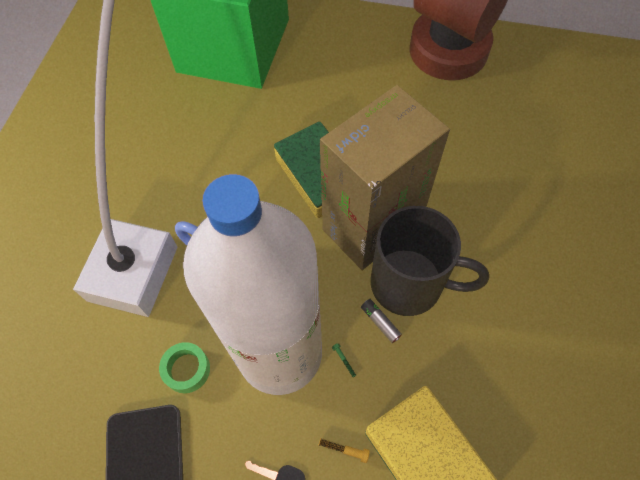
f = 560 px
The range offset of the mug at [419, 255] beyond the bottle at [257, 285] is 11.2 in.
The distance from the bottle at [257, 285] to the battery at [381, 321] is 10.6 in.
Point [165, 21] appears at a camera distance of 26.2 in.
